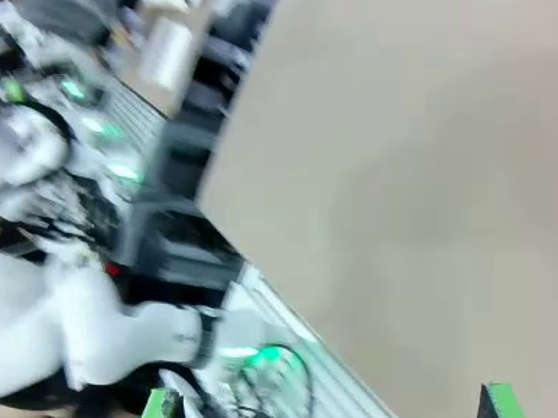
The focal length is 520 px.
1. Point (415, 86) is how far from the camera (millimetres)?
Around 669 mm.
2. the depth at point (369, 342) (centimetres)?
It's about 63.3 cm away.
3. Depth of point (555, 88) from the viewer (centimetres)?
That's 49.4 cm.
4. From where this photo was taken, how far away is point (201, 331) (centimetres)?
98.1 cm, roughly.
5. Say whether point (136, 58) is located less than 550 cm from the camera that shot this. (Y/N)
Y
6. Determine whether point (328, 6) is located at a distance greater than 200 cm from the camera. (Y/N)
N
